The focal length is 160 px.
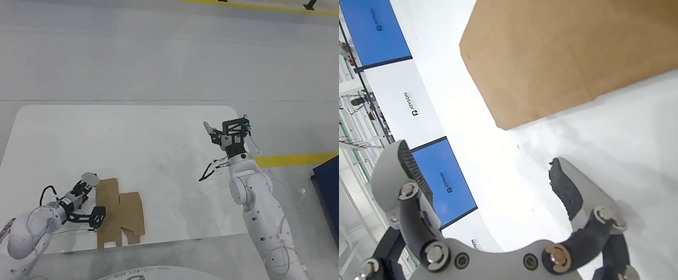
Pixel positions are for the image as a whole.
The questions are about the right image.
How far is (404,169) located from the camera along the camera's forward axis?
8.7 centimetres

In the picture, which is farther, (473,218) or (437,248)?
(473,218)

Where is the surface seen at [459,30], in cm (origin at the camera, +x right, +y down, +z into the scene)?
(-5.0, -11.2, 16.4)

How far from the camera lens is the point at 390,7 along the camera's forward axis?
7.610 feet

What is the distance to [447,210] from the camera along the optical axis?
256.3cm

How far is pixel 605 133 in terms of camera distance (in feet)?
0.279

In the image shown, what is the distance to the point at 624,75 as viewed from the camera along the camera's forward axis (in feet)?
0.225

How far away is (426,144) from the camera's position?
240.9cm

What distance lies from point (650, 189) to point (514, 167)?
119 millimetres

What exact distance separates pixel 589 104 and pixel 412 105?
2.775m

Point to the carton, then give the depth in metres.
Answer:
[571, 31], 0.077 metres

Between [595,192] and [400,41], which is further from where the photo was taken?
[400,41]

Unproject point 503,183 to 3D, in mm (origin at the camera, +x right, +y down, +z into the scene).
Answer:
(-7, 60, 223)

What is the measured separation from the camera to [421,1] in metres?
0.223

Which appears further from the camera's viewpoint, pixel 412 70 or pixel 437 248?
pixel 412 70

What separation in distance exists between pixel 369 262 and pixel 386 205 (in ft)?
0.087

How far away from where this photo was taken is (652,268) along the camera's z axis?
0.284ft

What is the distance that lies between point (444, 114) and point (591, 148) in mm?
350
